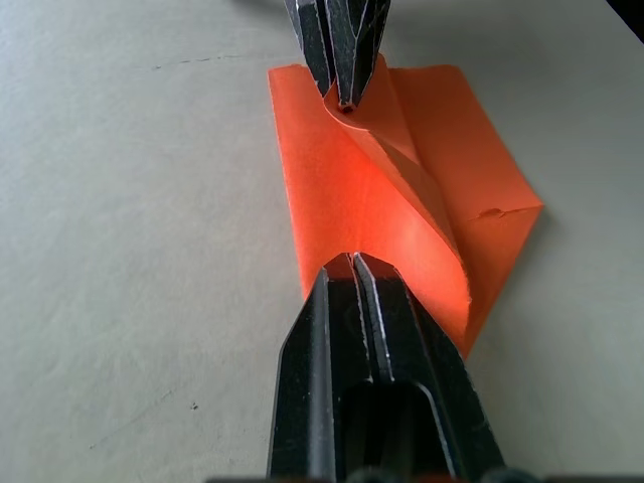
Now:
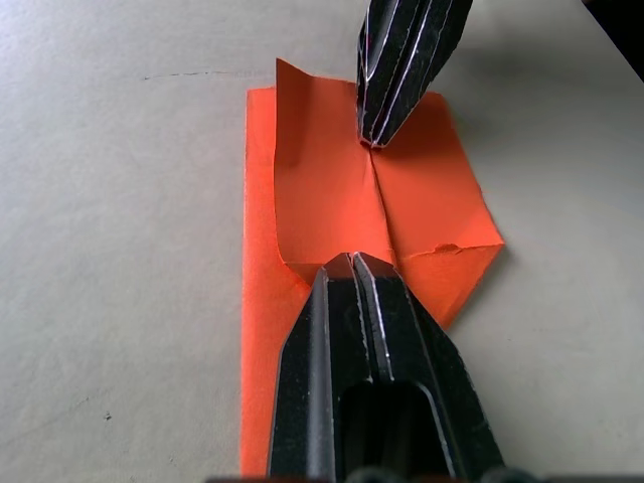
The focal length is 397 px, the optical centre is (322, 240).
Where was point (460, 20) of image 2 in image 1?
moved
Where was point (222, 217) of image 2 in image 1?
[267, 203]
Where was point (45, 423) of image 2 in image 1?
[134, 418]
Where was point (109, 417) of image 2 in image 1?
[195, 406]
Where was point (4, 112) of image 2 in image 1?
[16, 113]
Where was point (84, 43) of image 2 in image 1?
[83, 34]
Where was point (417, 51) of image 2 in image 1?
moved
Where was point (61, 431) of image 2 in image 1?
[152, 423]
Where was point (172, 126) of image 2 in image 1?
[195, 115]
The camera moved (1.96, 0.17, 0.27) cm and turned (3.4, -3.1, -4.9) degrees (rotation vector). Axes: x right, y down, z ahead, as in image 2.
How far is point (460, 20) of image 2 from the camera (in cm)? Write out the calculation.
Match in image 1: it moved, so can't triangulate
Depth by eye ≈ 12.1 cm
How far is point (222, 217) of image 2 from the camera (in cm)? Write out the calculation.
Match in image 1: (267, 203)
Lens distortion: small
With the camera's turn undone = (267, 203) rotated by (-3.4, 3.1, 4.9) degrees = (291, 223)
Disparity in x = 291 − 222 = 69 px
Pixels from centre = 291 − 322 = -31 px
Depth = (focal length × move right − pixels from centre × move ahead) / disparity = (397 × 1.96 − (-31) × 0.27) / 69 = (778.12 − (-8.37)) / 69 = 786.49 / 69 = 11.4 cm
